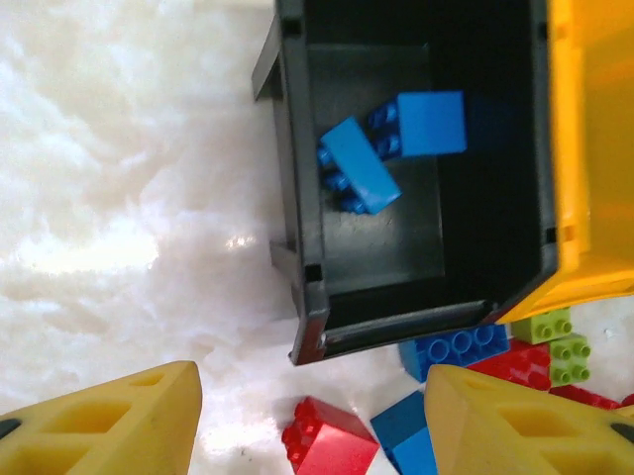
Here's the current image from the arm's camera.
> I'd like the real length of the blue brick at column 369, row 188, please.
4.7 cm
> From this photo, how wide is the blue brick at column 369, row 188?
3.0 cm
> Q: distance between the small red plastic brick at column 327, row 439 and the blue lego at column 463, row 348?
9.7 cm
